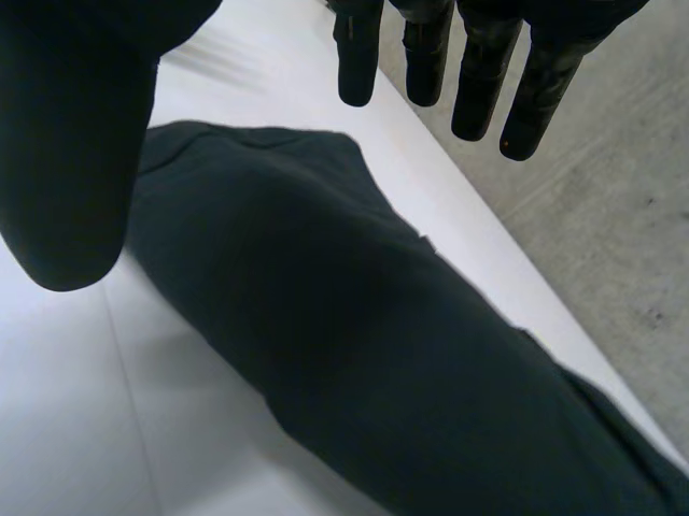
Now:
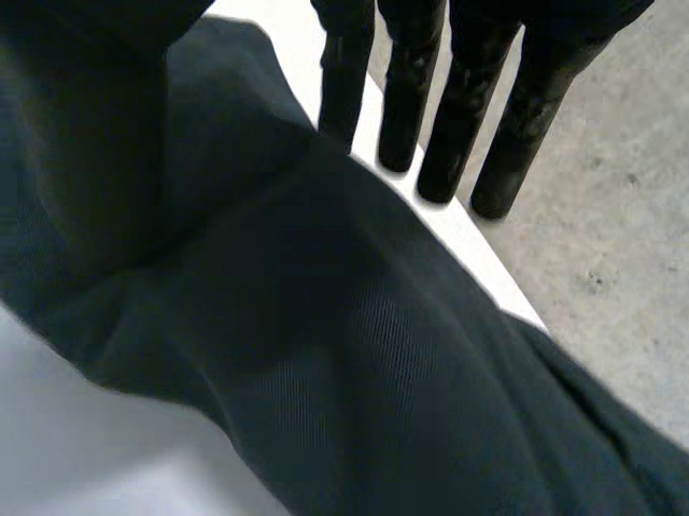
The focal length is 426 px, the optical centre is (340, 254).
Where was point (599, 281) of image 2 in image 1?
[659, 316]
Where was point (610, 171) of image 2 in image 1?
[664, 209]
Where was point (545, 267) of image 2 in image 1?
[602, 302]
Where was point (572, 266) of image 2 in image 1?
[630, 301]
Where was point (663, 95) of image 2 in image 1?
out of view
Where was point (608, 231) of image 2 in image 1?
[666, 268]
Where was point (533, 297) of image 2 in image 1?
[592, 330]
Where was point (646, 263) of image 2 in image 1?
out of view
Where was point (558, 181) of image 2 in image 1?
[611, 219]
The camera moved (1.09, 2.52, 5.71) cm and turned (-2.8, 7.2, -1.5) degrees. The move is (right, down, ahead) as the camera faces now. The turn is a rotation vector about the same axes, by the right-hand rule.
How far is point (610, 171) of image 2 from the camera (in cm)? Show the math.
Match in image 1: (664, 209)
Lens distortion: small
Without the rotation = (664, 209) rotated by (2.8, -7.2, 1.5) degrees = (589, 200)
Shift in y = 200 - 171 = 29 px
Pixels from centre = 200 - 254 = -54 px
Depth = (focal length · move down - pixels from centre · move ahead) / shift = (426 · 2.52 - (-54) · 5.71) / 29 = (1073.52 - (-308.34)) / 29 = 1381.86 / 29 = 47.7 cm
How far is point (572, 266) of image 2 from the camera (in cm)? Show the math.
Match in image 1: (630, 301)
Lens distortion: small
Without the rotation = (630, 301) rotated by (2.8, -7.2, 1.5) degrees = (556, 284)
Shift in y = 284 - 266 = 18 px
Pixels from centre = 284 - 254 = 30 px
Depth = (focal length · move down - pixels from centre · move ahead) / shift = (426 · 2.52 - 30 · 5.71) / 18 = (1073.52 - 171.3) / 18 = 902.22 / 18 = 50.1 cm
